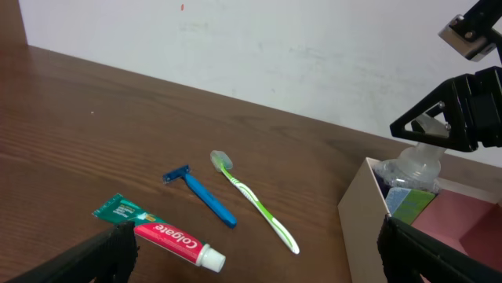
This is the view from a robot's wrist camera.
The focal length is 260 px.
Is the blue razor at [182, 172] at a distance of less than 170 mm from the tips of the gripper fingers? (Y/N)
N
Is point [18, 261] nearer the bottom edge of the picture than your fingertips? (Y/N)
Y
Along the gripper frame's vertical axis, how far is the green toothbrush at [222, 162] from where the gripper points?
down: 123 mm
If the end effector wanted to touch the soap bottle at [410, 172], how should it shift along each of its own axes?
right: 178 mm, down: 84 mm, forward: 171 mm
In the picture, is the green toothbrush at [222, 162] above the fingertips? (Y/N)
Y
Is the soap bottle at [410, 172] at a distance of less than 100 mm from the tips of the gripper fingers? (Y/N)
N
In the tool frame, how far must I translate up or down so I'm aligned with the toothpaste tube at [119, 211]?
down: 115 mm
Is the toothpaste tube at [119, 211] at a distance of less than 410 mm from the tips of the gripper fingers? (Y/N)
Y
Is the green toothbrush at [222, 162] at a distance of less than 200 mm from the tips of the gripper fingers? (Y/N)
N
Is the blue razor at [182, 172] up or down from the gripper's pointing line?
down
